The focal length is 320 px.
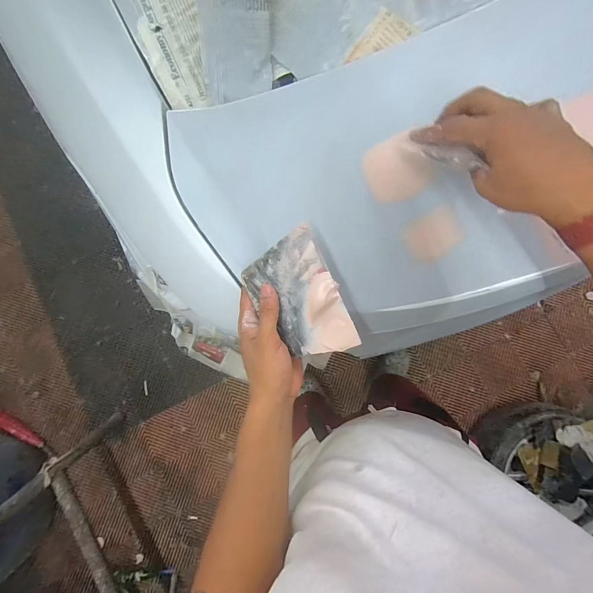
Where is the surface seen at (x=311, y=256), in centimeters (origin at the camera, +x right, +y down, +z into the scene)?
(1.6, -4.4, 35.4)

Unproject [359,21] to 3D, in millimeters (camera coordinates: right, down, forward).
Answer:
(78, -340, 393)

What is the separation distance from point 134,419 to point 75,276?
70.1cm

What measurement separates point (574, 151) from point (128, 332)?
1.530 m

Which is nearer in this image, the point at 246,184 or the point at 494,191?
the point at 494,191

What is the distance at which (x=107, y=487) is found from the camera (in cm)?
132.1

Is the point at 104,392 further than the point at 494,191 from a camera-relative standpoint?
Yes

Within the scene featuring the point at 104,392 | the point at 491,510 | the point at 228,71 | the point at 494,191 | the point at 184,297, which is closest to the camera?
the point at 491,510

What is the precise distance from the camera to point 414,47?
0.411 meters

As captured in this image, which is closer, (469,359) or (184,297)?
(184,297)

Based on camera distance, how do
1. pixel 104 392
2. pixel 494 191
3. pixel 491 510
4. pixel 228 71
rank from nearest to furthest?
pixel 491 510
pixel 494 191
pixel 228 71
pixel 104 392

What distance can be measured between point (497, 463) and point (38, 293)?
204.7 cm

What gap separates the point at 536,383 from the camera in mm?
1413

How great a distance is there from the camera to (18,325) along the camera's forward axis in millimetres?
1391

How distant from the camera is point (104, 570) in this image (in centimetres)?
102.6

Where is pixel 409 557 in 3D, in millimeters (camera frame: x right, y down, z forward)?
(84, 194, 237)

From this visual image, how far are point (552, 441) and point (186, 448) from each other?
4.708ft

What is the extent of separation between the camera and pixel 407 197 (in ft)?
1.272

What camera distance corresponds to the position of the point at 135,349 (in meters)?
1.389

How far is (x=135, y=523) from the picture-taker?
1.306m

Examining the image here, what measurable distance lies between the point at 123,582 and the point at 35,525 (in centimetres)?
40.3

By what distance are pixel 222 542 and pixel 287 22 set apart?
0.601 metres

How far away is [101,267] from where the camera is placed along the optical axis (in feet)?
4.668
